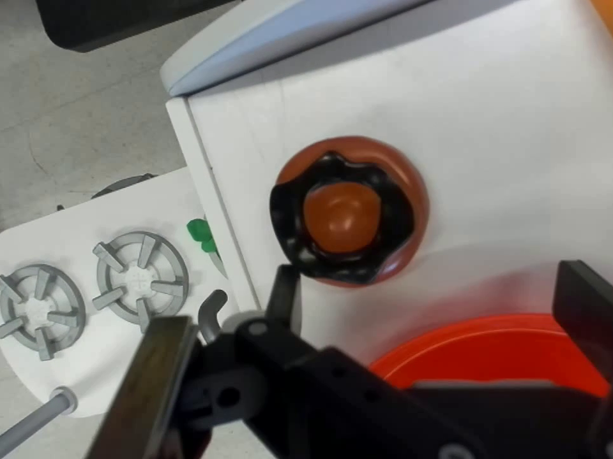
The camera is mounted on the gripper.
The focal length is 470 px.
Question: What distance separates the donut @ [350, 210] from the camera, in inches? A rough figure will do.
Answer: Approximately 7 in

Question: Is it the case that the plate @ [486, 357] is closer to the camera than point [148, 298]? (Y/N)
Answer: Y

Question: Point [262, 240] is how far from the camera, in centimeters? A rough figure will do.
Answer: Approximately 21 cm

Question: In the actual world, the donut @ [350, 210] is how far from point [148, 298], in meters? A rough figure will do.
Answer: Approximately 0.56 m

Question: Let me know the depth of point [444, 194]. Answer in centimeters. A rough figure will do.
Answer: Approximately 19 cm

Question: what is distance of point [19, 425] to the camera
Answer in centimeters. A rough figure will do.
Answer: Approximately 66 cm

